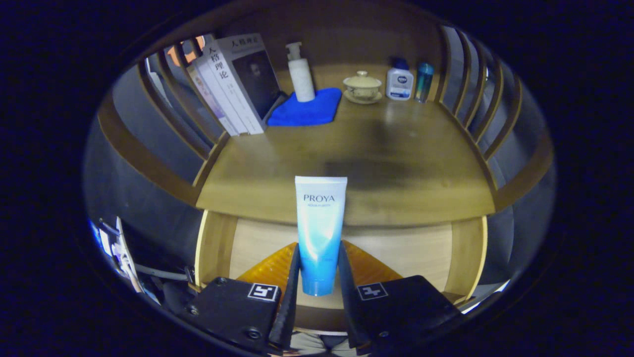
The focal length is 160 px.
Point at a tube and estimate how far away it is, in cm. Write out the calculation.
Position in the image: (320, 233)
Endpoints: (298, 236), (340, 236)
Span in the image = 340 − 298 = 42 px
Physical span ≈ 3.3 cm
Depth = focal length × physical span ÷ span in the image = 160 × 3.3 ÷ 42 = 12.6 cm
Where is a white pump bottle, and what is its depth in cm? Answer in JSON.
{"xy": [301, 74], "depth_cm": 26.6}
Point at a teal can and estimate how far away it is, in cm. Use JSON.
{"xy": [424, 82], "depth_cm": 24.7}
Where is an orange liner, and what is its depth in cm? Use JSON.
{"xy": [270, 267], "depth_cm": 8.8}
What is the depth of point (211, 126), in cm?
25.8
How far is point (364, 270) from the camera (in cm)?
8.3
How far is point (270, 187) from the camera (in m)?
0.225
